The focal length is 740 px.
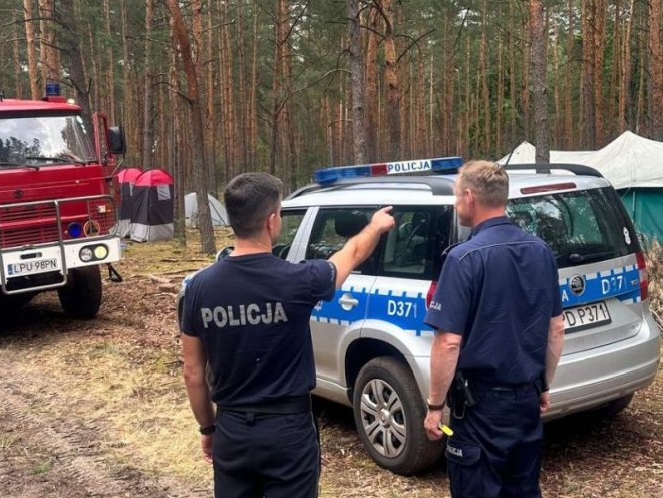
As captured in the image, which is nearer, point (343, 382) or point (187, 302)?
point (187, 302)

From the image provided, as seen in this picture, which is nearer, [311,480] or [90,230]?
[311,480]

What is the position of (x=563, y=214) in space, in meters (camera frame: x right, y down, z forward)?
(1.41, -0.21, 4.58)

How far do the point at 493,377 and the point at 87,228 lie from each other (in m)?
6.81

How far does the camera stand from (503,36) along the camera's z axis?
38573mm

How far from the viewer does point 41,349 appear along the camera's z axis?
8504 mm

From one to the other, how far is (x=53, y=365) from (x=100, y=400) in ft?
4.77

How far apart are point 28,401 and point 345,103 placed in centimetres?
3331

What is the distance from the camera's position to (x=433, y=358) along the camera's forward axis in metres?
3.06

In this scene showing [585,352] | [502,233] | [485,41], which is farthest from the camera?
[485,41]

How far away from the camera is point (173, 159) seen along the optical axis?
27.2 m

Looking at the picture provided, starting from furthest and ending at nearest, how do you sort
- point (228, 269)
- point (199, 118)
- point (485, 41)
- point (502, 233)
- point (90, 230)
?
point (485, 41), point (199, 118), point (90, 230), point (502, 233), point (228, 269)

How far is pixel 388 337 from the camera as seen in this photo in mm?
4590

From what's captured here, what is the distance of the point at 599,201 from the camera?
4752 millimetres

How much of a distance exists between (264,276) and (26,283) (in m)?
6.91

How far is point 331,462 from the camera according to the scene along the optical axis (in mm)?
5092

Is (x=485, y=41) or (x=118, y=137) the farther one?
(x=485, y=41)

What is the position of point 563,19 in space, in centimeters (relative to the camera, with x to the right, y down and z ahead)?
(1212, -1200, 3926)

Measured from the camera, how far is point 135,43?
93.1 feet

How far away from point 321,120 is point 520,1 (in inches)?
829

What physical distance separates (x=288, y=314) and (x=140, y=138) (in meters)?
32.8

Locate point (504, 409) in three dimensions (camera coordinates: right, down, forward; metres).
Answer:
(0.70, 0.65, 3.03)

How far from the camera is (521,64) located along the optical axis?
4181 centimetres
